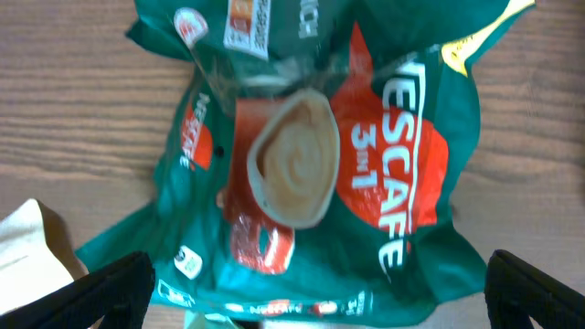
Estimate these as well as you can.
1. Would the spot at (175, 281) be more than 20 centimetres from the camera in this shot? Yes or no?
no
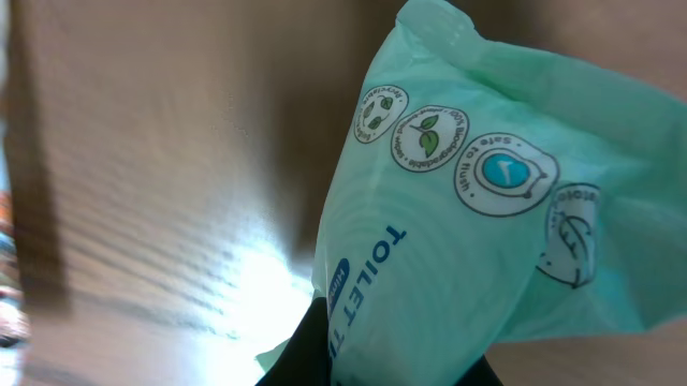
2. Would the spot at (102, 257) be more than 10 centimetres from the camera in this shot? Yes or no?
yes
